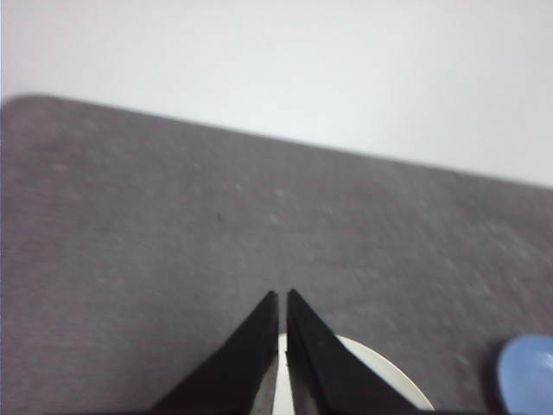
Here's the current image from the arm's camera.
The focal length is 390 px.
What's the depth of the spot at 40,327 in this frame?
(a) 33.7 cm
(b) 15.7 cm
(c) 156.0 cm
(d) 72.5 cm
a
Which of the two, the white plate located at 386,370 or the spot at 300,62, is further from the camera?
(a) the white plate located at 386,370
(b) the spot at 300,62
b
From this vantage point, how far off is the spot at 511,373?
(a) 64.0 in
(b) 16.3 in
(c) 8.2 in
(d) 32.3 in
b
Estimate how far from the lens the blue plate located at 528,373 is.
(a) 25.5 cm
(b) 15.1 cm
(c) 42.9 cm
c
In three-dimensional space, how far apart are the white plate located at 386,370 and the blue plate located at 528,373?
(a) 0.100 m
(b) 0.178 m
b
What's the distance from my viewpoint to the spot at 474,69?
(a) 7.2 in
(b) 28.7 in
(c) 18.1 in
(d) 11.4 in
b
